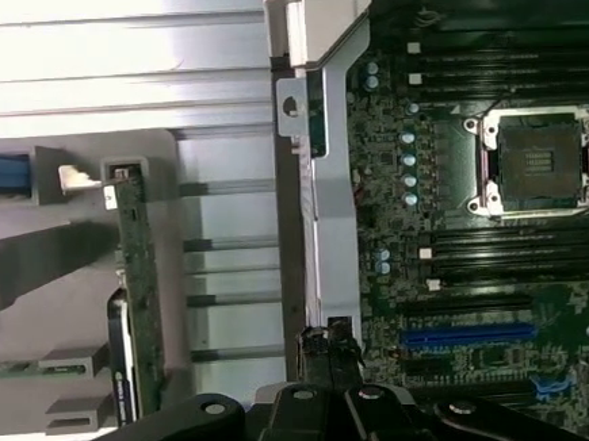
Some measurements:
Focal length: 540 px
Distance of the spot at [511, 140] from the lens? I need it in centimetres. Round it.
36 cm.
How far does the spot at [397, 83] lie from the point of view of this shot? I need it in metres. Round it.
0.35 m.
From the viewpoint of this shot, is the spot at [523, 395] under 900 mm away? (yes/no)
Yes.
